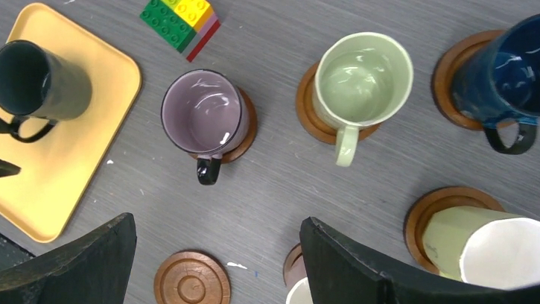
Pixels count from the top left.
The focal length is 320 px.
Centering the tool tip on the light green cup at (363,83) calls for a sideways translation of 169 mm to the right.
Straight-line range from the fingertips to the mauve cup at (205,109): 294 mm.
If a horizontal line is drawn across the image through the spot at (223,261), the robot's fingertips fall above it.
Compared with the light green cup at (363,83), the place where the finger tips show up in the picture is lower.
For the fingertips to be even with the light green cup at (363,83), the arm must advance 251 mm.
